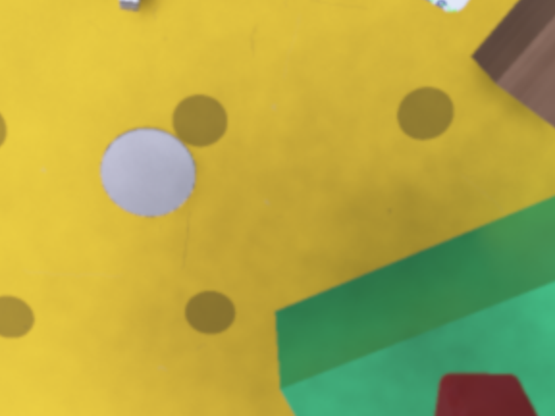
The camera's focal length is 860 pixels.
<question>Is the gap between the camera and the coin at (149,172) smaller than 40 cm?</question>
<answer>yep</answer>
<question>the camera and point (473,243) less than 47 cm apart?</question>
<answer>yep</answer>
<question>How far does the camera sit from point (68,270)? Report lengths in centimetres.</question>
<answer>23.1 cm</answer>
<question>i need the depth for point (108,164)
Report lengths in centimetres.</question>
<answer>21.6 cm</answer>
